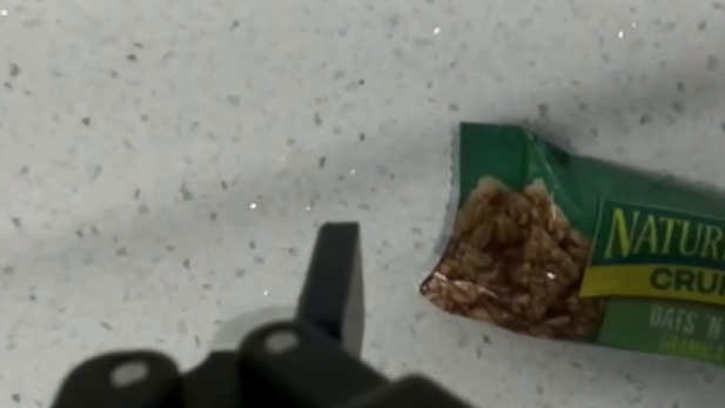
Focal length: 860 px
**Question:** pixel [249, 249] further than 600mm from cam
Options: No | Yes
**Answer:** No

**Question:** Compute the norm of the vector from pixel [259, 362] to pixel [499, 160].
Options: 107mm | 166mm
**Answer:** 107mm

**Question:** Quick one: pixel [73, 325] nearer the lens than pixel [499, 160]?
Options: No | Yes
**Answer:** No

